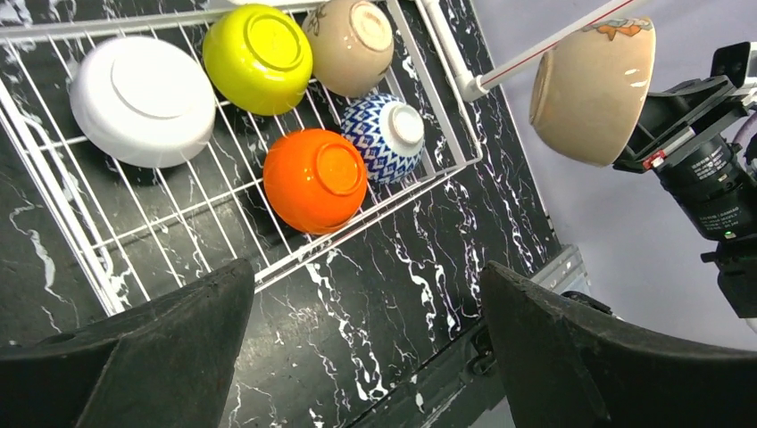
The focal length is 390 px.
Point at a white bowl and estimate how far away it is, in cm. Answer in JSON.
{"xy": [143, 98], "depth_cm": 29.1}
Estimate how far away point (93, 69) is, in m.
0.283
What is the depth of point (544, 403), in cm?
9.3
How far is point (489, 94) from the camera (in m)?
0.742
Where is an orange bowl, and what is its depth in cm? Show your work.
Pixel: (313, 167)
Edges: (315, 129), (315, 234)
Apparent size = 234 - 129 = 105 px
Real size: about 10.7 cm
Depth = focal length * real size / apparent size = 390 * 10.7 / 105 = 39.7 cm
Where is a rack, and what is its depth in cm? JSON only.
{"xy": [156, 225], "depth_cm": 36.9}
